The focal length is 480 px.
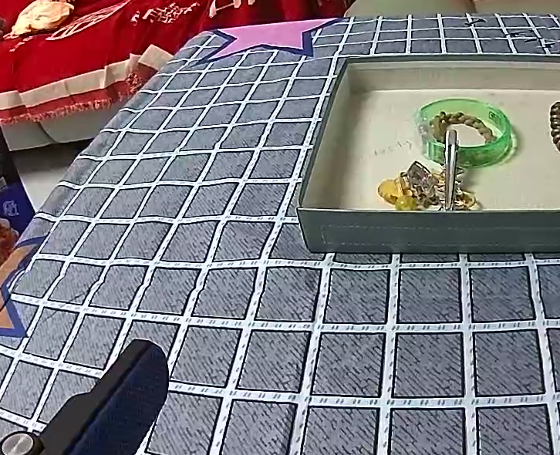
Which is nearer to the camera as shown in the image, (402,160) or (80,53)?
(402,160)

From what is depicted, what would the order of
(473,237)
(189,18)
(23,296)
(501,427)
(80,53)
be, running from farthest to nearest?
(80,53)
(189,18)
(23,296)
(473,237)
(501,427)

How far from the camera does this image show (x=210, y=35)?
647 mm

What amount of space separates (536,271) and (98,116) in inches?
50.67

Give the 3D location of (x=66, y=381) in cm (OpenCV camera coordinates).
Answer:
(-13.1, 9.1, 25.7)

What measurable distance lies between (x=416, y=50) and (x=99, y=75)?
0.976 metres

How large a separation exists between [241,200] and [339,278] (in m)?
0.108

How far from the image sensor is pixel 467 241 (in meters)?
0.254

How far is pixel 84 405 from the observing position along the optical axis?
8.5 cm

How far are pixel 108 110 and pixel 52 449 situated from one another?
131.2cm

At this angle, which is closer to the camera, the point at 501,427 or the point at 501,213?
the point at 501,427

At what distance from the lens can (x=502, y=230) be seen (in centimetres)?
24.3

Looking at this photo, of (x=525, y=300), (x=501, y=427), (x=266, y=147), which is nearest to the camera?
(x=501, y=427)

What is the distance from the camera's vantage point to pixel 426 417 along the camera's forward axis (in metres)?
0.199

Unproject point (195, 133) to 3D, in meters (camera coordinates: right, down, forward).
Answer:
(-0.080, -0.086, 0.435)

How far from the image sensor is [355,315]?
0.250 metres

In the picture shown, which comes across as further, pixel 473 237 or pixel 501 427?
pixel 473 237

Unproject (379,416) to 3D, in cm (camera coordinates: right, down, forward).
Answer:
(4.3, 8.8, 20.5)

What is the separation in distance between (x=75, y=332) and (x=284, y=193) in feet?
0.576

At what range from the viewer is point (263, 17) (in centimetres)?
98.0

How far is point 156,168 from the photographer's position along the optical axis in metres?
0.403

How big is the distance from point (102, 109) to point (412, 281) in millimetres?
1202

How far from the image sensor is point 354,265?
275mm
